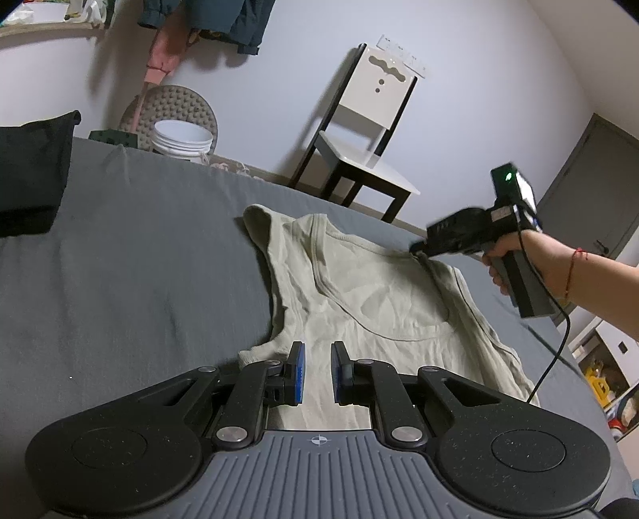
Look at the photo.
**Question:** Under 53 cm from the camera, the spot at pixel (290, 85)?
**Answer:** no

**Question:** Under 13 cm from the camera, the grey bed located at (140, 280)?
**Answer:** no

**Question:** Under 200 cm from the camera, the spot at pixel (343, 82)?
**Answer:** yes

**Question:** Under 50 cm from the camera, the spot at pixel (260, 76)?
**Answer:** no

